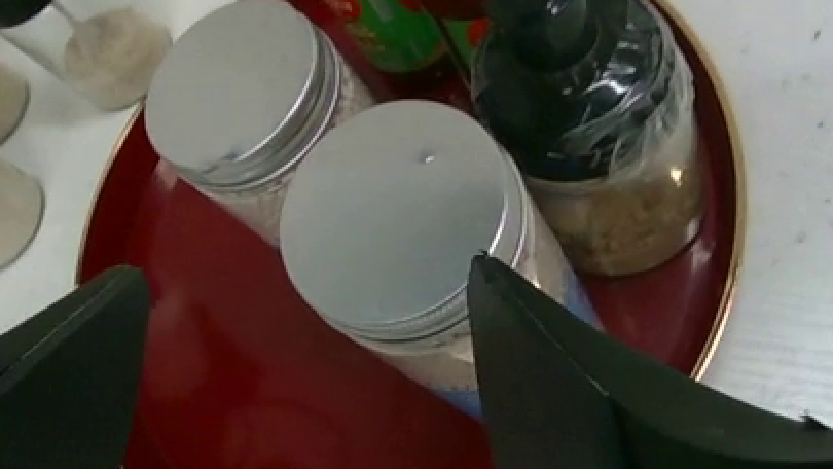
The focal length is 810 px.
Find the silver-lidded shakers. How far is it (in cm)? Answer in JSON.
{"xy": [391, 221], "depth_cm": 18.4}
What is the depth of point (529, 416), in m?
0.105
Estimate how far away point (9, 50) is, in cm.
56.0
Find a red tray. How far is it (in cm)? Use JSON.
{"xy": [266, 457], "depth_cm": 33.6}
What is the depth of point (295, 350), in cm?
35.2
